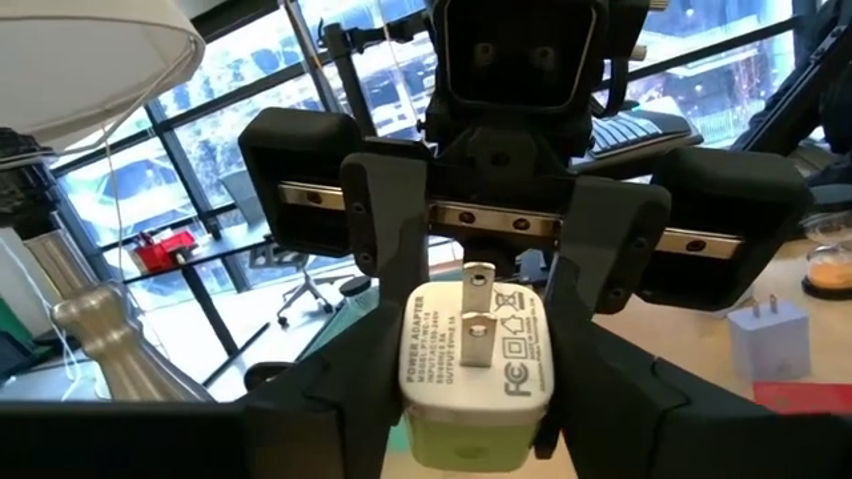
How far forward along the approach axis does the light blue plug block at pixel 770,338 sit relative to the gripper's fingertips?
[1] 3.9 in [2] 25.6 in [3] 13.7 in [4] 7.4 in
4
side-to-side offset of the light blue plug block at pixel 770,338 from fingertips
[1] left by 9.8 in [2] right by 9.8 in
2
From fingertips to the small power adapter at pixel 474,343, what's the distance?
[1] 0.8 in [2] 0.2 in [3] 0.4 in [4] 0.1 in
1
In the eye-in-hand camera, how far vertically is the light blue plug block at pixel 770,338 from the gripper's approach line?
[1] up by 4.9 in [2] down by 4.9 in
2
